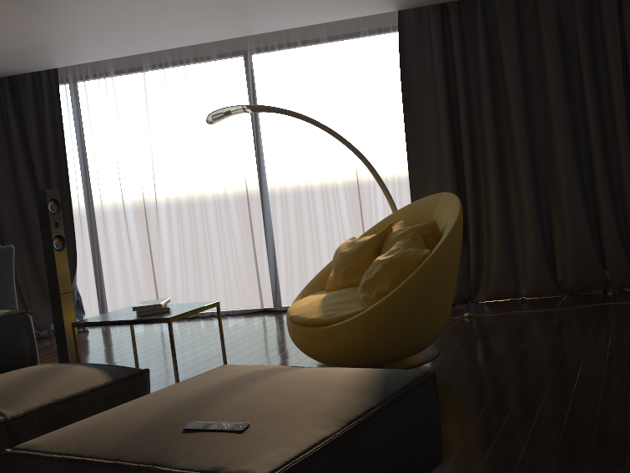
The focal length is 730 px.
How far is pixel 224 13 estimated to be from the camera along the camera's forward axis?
5600 millimetres

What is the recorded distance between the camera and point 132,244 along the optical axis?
24.6ft

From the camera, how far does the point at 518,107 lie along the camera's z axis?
228 inches

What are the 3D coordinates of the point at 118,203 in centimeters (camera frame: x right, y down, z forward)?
(-194, -32, 754)

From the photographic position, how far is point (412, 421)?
2.52 meters

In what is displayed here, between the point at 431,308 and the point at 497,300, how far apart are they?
2350 millimetres

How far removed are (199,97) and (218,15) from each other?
1.63 meters

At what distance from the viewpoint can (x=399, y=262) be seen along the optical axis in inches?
162

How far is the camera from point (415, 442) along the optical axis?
252 cm

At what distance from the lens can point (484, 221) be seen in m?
6.12

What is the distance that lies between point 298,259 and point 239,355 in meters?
1.83

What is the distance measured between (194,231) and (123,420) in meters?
4.89

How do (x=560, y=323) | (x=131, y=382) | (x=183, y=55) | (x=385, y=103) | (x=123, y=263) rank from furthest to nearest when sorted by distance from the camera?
(x=123, y=263)
(x=183, y=55)
(x=385, y=103)
(x=560, y=323)
(x=131, y=382)

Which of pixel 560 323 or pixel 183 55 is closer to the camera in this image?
pixel 560 323

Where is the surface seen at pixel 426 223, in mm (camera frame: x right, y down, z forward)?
(687, -77, 4467)

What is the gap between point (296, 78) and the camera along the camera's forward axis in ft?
22.2

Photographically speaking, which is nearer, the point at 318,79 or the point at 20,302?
the point at 318,79

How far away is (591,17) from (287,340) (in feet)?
11.4

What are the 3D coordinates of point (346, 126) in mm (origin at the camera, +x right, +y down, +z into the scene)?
(292, -1005, 6696)

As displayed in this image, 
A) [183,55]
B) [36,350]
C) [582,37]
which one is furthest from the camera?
[183,55]

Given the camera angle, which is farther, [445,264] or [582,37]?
[582,37]

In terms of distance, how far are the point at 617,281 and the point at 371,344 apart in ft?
9.44

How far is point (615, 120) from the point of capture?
557 cm
